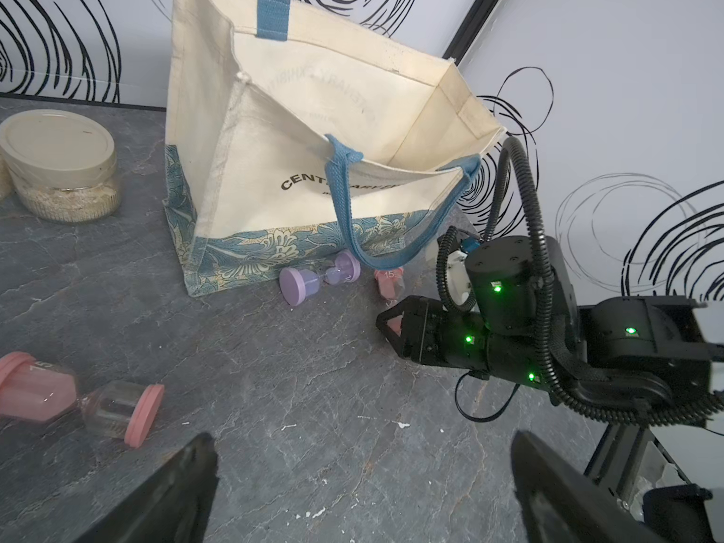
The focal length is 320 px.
How far are the tips of the gripper jaws from the canvas bag at (370, 129)? Reply in plain English.
Answer: The Euclidean distance from the gripper fingertips to the canvas bag at (370, 129) is 41.7 cm.
